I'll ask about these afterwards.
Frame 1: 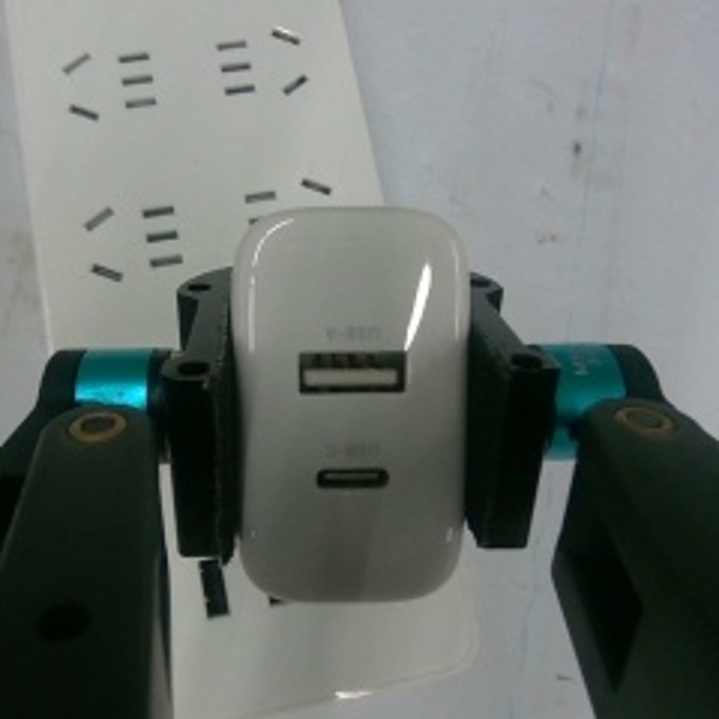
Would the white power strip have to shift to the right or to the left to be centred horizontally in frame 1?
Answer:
right
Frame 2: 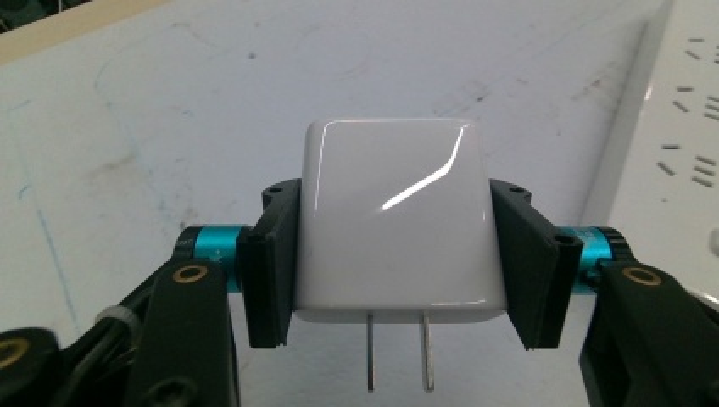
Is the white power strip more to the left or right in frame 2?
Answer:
right
